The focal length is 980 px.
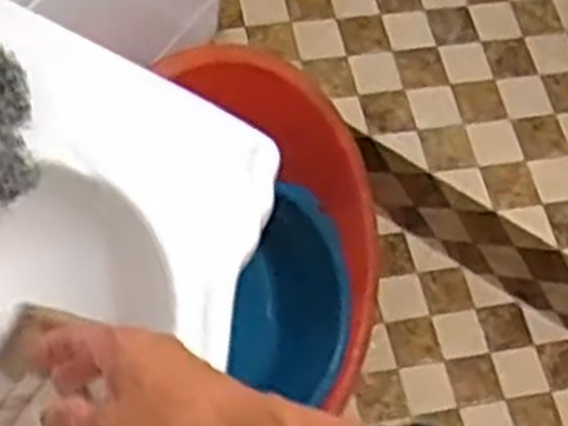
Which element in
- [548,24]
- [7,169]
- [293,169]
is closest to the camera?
[7,169]

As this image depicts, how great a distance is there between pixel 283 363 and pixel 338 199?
9.61 inches

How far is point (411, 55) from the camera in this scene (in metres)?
1.479

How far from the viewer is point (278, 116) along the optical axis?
4.300ft

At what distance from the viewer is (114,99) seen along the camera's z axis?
2.544 feet

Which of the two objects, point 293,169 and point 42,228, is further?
point 293,169

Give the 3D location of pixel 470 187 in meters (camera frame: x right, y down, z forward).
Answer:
(0.262, -0.036, 1.386)

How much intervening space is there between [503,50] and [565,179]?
0.779ft

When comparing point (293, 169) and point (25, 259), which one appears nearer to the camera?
point (25, 259)

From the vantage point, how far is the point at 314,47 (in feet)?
4.815

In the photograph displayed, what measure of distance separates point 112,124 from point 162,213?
0.097m

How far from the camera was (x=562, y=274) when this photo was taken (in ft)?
4.636

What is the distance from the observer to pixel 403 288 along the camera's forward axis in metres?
1.475

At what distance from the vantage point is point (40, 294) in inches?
30.53

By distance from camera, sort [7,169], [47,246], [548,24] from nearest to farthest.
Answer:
[7,169] < [47,246] < [548,24]

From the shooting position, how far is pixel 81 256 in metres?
0.765

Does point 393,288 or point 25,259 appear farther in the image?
point 393,288

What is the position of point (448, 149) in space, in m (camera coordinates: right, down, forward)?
(0.236, -0.092, 1.408)

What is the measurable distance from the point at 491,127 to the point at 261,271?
0.395 metres

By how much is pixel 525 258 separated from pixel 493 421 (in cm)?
23.5

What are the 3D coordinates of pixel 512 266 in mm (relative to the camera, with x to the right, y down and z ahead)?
(337, 78, 1463)

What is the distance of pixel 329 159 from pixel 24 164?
2.225 feet

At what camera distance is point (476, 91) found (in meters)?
1.444
